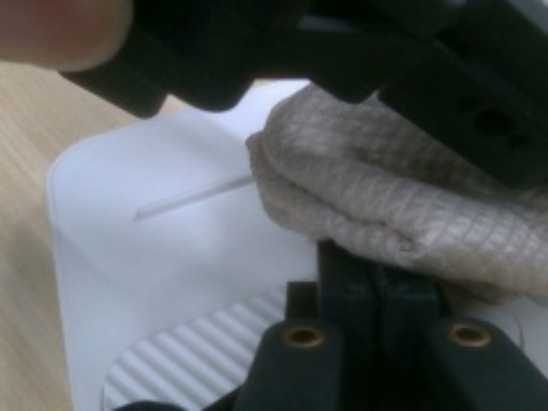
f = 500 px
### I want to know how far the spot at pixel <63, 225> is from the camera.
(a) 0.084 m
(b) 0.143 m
(b) 0.143 m

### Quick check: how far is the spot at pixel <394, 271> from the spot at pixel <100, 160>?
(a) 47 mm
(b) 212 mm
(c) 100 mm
(c) 100 mm

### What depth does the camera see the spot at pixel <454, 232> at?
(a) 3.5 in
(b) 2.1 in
(a) 3.5 in

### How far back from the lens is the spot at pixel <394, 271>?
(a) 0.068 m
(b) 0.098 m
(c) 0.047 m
(b) 0.098 m

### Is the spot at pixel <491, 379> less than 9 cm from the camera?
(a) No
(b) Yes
(b) Yes

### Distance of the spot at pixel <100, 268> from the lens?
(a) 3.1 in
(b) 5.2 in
(b) 5.2 in

